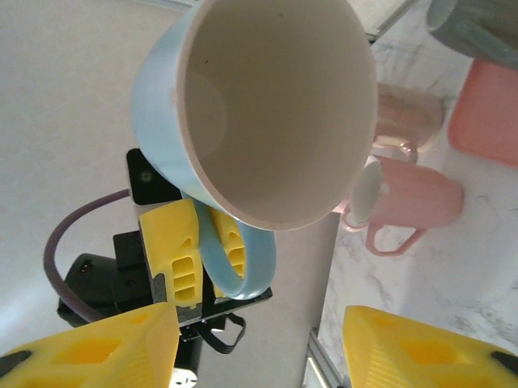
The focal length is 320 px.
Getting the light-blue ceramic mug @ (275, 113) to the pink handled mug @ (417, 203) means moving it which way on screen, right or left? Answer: right
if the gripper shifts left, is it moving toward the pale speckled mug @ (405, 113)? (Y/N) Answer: N
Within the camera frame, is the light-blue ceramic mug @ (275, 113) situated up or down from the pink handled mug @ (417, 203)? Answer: up
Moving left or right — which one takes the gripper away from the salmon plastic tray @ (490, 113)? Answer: left
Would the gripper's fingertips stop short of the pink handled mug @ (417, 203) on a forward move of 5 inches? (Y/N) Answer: Y
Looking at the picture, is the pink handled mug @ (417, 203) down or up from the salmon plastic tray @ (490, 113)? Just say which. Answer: down
